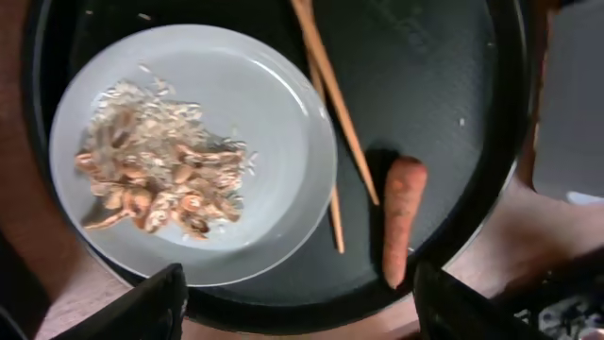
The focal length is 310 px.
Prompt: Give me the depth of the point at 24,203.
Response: Approx. 22 cm.

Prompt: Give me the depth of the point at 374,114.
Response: Approx. 25 cm.

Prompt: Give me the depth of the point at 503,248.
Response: Approx. 32 cm.

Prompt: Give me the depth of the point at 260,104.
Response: Approx. 22 cm.

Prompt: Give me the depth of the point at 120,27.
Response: Approx. 19 cm.

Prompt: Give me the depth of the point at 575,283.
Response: Approx. 34 cm.

